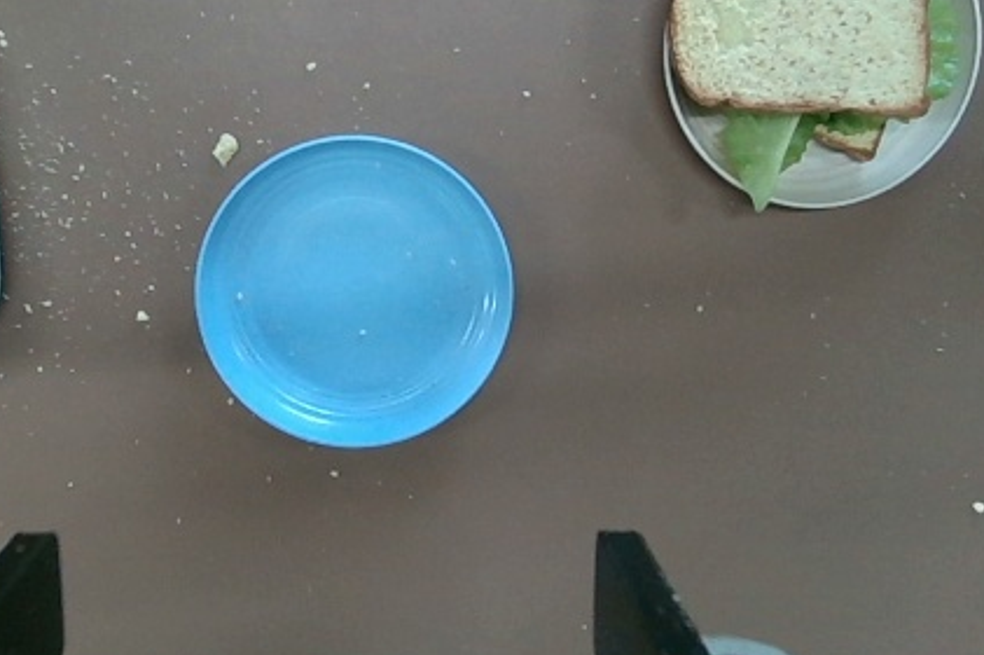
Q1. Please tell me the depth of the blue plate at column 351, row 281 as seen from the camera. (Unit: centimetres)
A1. 58.4 centimetres

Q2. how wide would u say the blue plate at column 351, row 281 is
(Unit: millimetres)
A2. 198 millimetres

